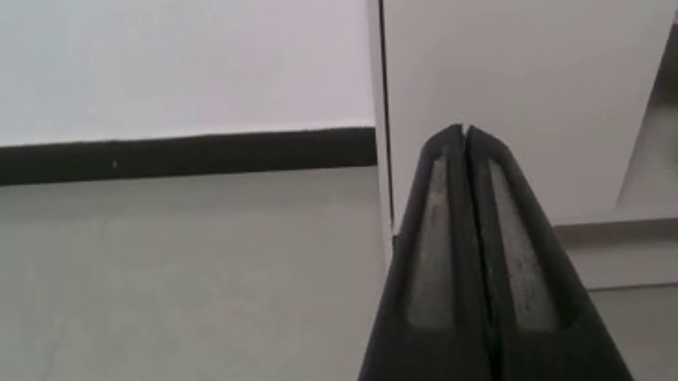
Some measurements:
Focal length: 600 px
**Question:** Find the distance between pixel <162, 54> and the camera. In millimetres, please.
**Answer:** 736 millimeters

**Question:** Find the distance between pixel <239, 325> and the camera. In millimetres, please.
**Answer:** 691 millimeters

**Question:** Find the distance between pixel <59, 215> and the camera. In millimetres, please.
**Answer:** 824 millimeters

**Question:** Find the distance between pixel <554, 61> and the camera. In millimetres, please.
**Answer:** 455 millimeters

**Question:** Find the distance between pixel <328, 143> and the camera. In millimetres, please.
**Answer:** 805 millimeters

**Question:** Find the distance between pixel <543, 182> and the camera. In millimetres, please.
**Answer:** 544 millimeters

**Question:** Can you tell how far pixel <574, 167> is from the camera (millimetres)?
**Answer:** 535 millimeters

